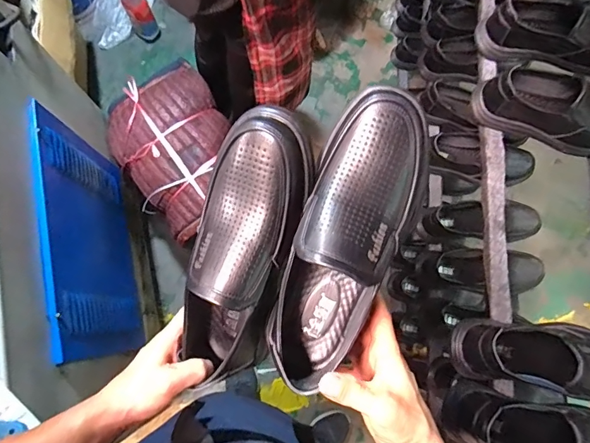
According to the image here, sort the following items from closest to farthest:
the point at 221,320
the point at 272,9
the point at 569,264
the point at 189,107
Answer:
the point at 221,320
the point at 272,9
the point at 189,107
the point at 569,264

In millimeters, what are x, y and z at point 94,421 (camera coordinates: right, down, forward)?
(-178, 177, 367)

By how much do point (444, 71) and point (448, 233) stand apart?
403 mm

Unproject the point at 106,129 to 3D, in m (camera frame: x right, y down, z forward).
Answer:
(-0.525, -0.256, 1.154)

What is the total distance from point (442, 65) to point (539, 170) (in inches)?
27.39

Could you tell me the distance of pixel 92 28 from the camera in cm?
158.5

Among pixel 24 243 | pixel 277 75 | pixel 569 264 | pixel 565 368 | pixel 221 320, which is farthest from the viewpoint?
pixel 569 264

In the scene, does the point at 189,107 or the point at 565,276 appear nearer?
the point at 189,107

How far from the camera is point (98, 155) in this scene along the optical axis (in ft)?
3.327

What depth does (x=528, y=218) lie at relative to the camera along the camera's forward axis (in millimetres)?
951

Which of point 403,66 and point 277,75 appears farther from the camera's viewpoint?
point 403,66

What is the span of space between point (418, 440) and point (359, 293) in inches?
5.03

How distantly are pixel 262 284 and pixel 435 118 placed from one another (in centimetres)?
82.4

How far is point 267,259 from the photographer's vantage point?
362mm

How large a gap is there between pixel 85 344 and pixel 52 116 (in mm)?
456

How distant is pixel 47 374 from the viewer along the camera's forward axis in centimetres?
64.2

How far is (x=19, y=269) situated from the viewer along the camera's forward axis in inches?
24.21

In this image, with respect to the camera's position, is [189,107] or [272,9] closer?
[272,9]

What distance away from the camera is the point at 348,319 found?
1.301ft

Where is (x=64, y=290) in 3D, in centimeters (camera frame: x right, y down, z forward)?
(-39.8, 12.0, 71.6)

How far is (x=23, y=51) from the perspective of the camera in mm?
800

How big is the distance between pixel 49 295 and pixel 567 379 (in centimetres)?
77.3

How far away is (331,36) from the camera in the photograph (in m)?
1.653
